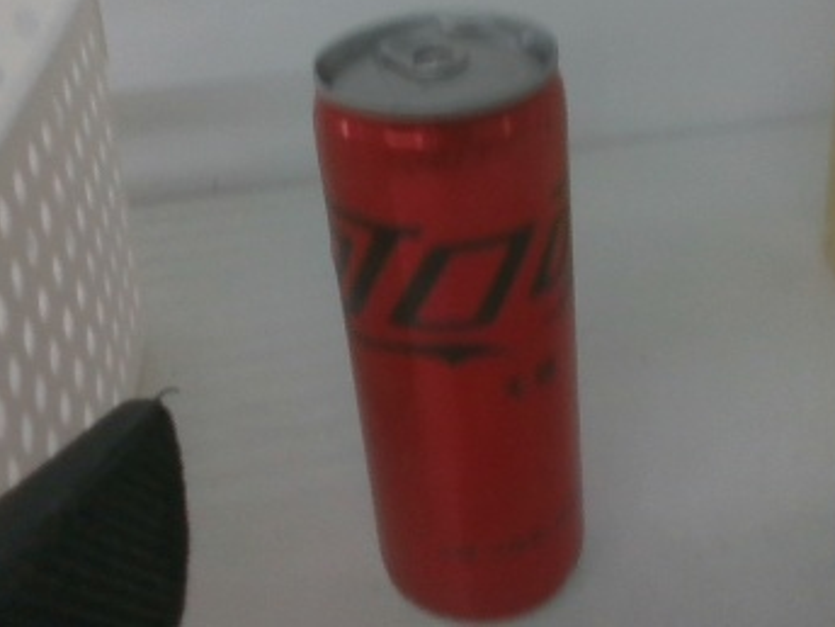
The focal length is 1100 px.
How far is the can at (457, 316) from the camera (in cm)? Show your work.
Physical size ~ 5.2 cm
Opposite edges: (346, 321), (574, 312)
Size in pixels = sqrt((574 - 346)**2 + (321 - 312)**2) = 228 px
Depth = focal length * physical size / size in pixels = 1100 * 5.2 / 228 = 25.1 cm
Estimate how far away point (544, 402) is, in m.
0.254
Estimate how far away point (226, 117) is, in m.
0.519
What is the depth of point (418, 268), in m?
0.227
